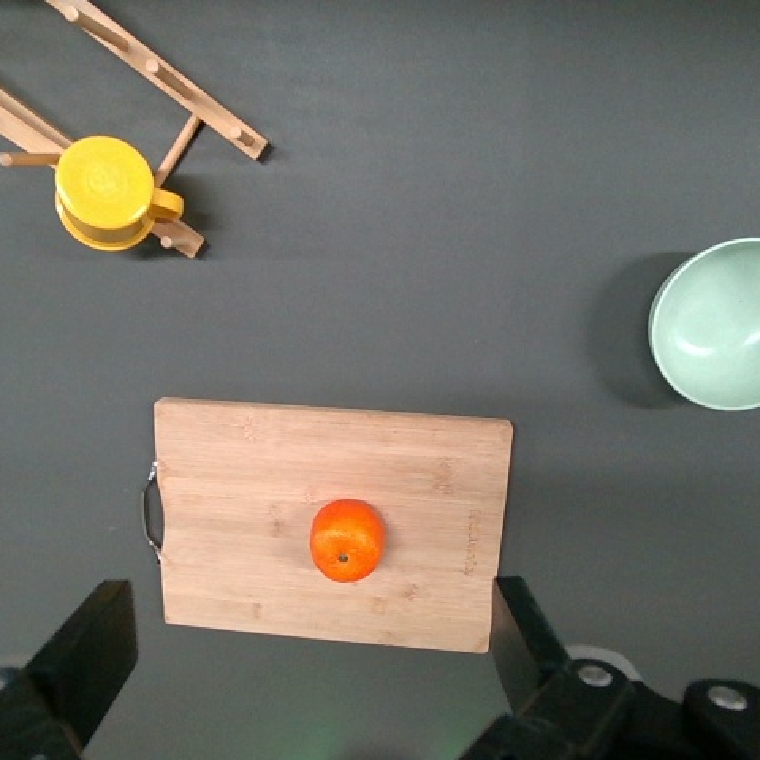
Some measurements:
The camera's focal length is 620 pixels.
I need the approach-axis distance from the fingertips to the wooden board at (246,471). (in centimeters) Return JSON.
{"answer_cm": 41.5}
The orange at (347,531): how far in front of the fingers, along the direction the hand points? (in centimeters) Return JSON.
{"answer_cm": 36.0}
